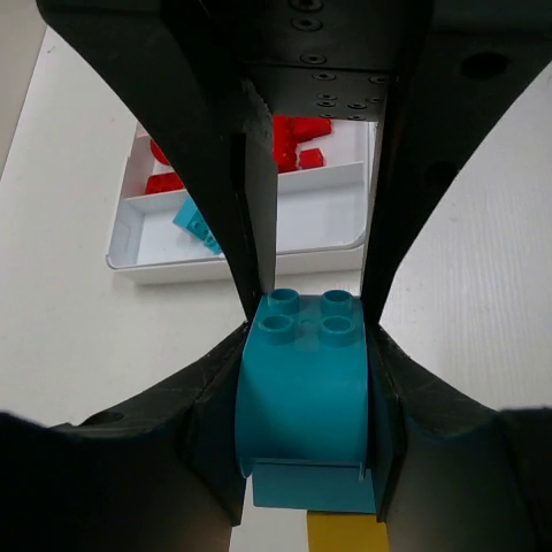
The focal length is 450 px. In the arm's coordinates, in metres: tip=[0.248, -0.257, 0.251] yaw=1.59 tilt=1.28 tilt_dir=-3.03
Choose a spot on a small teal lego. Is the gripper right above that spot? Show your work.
Small teal lego: pixel (303, 382)
Spot straight below the gripper: (307, 331)
Gap right in the image ≈ 0.012 m
Gap up in the image ≈ -0.022 m
Image right, in the arm's axes = (cos(yaw), sin(yaw)) = (cos(1.59), sin(1.59)) = (-0.019, 1.000)
Image up, in the arm's axes = (-sin(yaw), cos(yaw)) = (-1.000, -0.019)
Move = gap right × image right + gap up × image up = 0.012 × (-0.019, 1.000) + (-0.022) × (-1.000, -0.019) = (0.022, 0.012) m
Goal = tip + move = (0.248, -0.257) + (0.022, 0.012) = (0.270, -0.245) m
Distance to move = √(0.022² + 0.012²) = 0.025 m
Lined up (within 0.02 m)? 0.025 ≥ 0.02, so no
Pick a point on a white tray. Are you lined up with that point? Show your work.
White tray: pixel (323, 201)
Spot straight below the gripper: (307, 331)
Gap right in the image ≈ -0.065 m, after correcting for the viewing angle (in raw pixels, the point is right of the landing spot)
Gap up in the image ≈ 0.192 m
Image right, in the arm's axes = (cos(yaw), sin(yaw)) = (cos(1.59), sin(1.59)) = (-0.019, 1.000)
Image up, in the arm's axes = (-sin(yaw), cos(yaw)) = (-1.000, -0.019)
Move = gap right × image right + gap up × image up = -0.065 × (-0.019, 1.000) + 0.192 × (-1.000, -0.019) = (-0.191, -0.069) m
Goal = tip + move = (0.248, -0.257) + (-0.191, -0.069) = (0.057, -0.326) m
Distance to move = √((-0.191)² + (-0.069)²) = 0.203 m
Lined up (within 0.02 m)? 0.203 ≥ 0.02, so no
